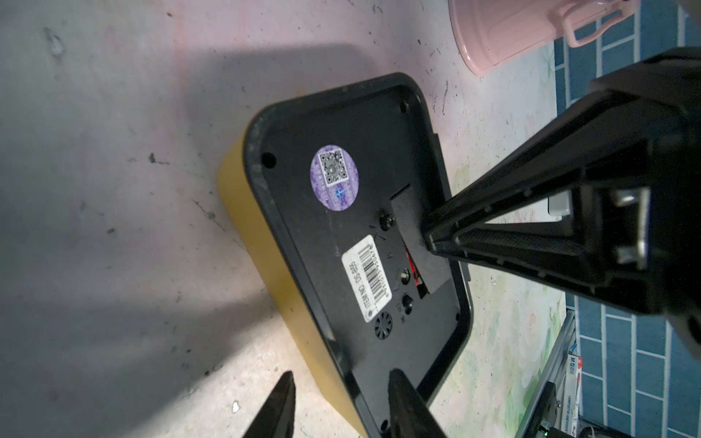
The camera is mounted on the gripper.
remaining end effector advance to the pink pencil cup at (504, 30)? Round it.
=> 7 inches.
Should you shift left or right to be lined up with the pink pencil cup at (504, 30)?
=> Right.
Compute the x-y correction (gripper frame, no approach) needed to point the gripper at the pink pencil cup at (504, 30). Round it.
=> 5 inches to the right, then 5 inches up.
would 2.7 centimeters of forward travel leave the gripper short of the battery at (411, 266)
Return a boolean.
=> True
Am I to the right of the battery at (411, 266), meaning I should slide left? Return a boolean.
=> False
